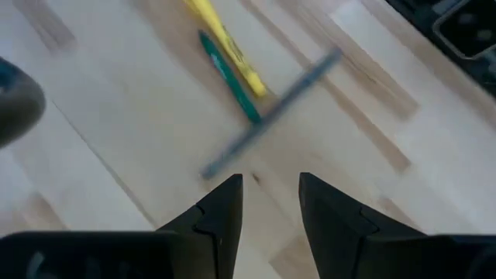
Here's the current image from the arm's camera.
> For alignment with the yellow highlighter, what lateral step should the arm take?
3.0 centimetres to the left.
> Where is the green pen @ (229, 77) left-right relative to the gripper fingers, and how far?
2.7 centimetres to the left.
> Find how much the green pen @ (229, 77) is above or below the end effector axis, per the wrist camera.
3.5 centimetres up.
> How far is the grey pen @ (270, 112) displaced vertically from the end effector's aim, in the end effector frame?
0.9 centimetres up.
